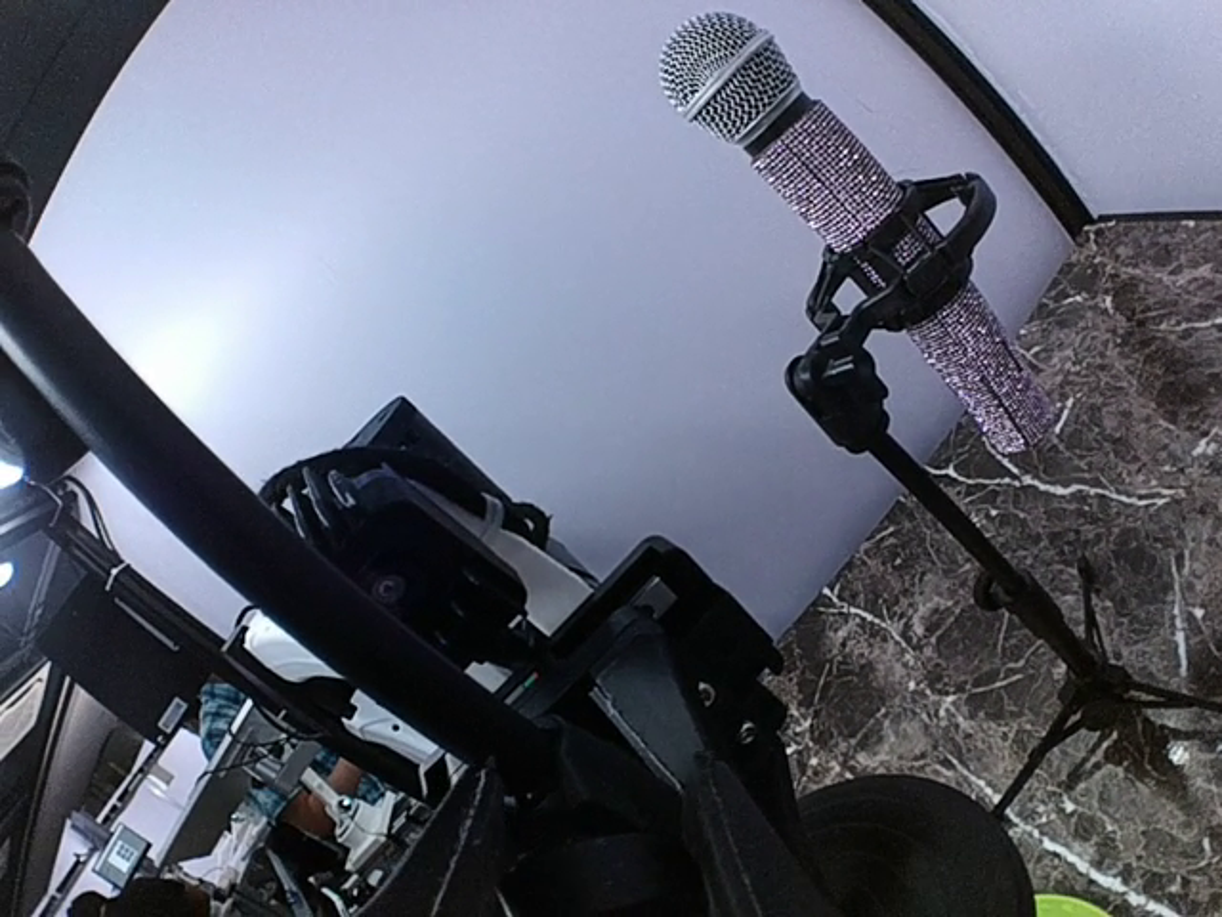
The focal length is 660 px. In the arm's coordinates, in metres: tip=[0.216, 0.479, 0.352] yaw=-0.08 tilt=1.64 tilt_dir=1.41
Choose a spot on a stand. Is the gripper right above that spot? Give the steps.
Stand: at (833, 381)
Spot straight below the gripper: (595, 792)
Error right in the picture ≈ 0.079 m
Error up in the picture ≈ 0.138 m
Picture right, in the arm's axes = (cos(yaw), sin(yaw)) = (cos(-0.08), sin(-0.08)) = (0.997, -0.080)
Picture up, in the arm's axes = (-sin(yaw), cos(yaw)) = (0.080, 0.997)
Move = error right × picture right + error up × picture up = 0.079 × (0.997, -0.080) + 0.138 × (0.080, 0.997) = (0.090, 0.131) m
New position = tip + move = (0.216, 0.479) + (0.090, 0.131) = (0.306, 0.610) m
Length of the move = √(0.090² + 0.131²) = 0.159 m
Lined up (within 0.02 m)? 0.159 ≥ 0.02, so no
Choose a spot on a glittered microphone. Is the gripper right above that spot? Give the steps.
Glittered microphone: at (728, 77)
Spot straight below the gripper: (595, 792)
Error right in the picture ≈ 0.142 m
Error up in the picture ≈ 0.174 m
Picture right, in the arm's axes = (cos(yaw), sin(yaw)) = (cos(-0.08), sin(-0.08)) = (0.997, -0.080)
Picture up, in the arm's axes = (-sin(yaw), cos(yaw)) = (0.080, 0.997)
Move = error right × picture right + error up × picture up = 0.142 × (0.997, -0.080) + 0.174 × (0.080, 0.997) = (0.155, 0.162) m
New position = tip + move = (0.216, 0.479) + (0.155, 0.162) = (0.371, 0.641) m
Length of the move = √(0.155² + 0.162²) = 0.224 m
Lined up (within 0.02 m)? 0.224 ≥ 0.02, so no
